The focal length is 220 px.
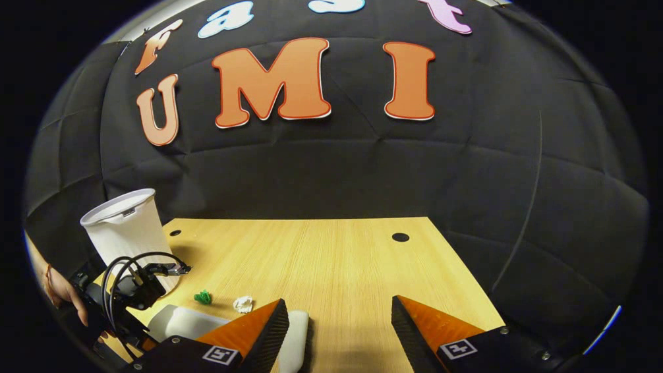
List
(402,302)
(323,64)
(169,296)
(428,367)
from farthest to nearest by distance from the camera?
(323,64) > (169,296) > (402,302) > (428,367)

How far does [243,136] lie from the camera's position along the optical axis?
0.619 m

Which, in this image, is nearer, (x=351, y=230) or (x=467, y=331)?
(x=467, y=331)

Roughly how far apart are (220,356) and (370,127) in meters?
0.668

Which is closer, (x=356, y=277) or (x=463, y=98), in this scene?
(x=356, y=277)

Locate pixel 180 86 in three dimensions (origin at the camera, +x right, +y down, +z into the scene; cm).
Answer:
(-49.0, -42.3, 52.6)

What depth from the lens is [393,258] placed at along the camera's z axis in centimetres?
49.8

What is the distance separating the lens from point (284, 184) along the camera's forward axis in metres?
0.696

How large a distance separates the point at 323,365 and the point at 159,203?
92.2cm

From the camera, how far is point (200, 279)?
39.5 cm

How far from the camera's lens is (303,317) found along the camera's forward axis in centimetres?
28.8

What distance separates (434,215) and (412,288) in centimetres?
45.7

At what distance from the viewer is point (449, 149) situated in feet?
2.178

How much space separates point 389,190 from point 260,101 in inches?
20.38

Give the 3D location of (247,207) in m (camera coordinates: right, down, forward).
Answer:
(-0.298, 0.077, 0.730)

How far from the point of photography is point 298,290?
384 mm

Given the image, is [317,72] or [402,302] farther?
[317,72]

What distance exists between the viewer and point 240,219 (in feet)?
2.478

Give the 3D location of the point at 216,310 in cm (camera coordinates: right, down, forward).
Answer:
(-22.1, 25.4, 30.2)

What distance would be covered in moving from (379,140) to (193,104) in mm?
614

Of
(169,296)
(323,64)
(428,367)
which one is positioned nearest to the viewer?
(428,367)

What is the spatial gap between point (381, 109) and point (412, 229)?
438 mm

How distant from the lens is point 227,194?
2.316 feet
